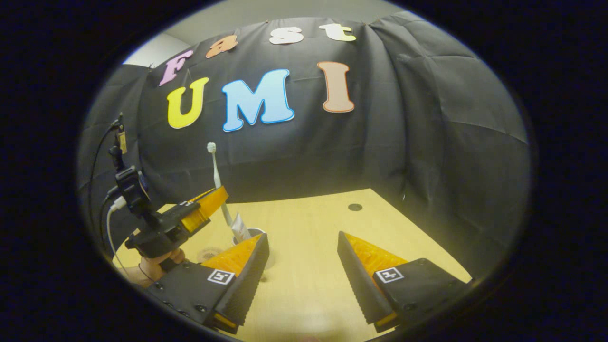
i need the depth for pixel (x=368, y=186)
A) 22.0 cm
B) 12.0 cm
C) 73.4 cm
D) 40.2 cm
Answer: C) 73.4 cm
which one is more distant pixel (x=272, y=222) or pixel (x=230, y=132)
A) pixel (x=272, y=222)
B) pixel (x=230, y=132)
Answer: B) pixel (x=230, y=132)
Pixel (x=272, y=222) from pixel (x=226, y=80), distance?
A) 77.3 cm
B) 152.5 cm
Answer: A) 77.3 cm
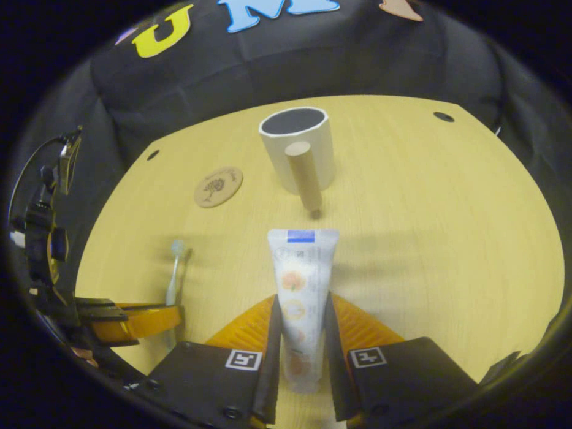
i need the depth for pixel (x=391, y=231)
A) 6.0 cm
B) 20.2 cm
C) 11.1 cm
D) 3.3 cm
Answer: B) 20.2 cm
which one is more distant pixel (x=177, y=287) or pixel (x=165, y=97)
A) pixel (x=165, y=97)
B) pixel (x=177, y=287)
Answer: A) pixel (x=165, y=97)
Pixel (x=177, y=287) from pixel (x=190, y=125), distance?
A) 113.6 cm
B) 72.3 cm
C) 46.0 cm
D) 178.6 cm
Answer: B) 72.3 cm
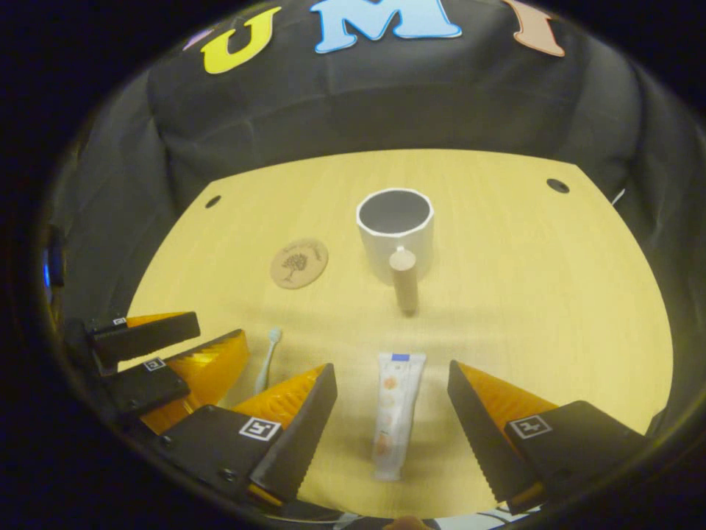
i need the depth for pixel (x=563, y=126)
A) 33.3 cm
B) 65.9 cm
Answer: A) 33.3 cm
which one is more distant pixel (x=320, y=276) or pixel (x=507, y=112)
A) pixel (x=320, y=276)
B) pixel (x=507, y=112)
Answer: B) pixel (x=507, y=112)
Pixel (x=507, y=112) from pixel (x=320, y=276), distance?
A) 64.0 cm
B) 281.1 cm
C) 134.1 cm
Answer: A) 64.0 cm
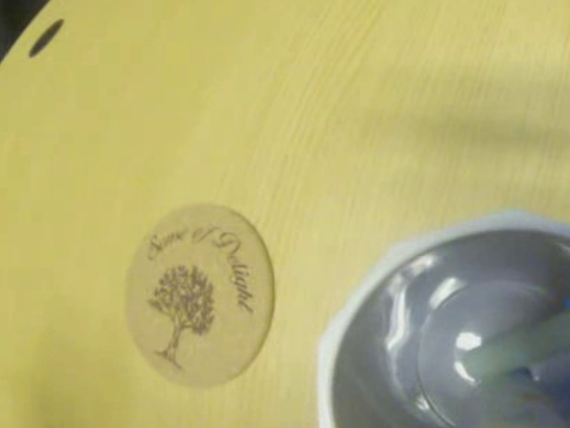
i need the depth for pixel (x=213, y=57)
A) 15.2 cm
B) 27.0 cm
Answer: B) 27.0 cm
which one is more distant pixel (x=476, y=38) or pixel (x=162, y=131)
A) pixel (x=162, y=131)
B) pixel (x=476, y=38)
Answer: A) pixel (x=162, y=131)
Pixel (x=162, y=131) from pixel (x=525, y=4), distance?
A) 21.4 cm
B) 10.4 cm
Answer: A) 21.4 cm
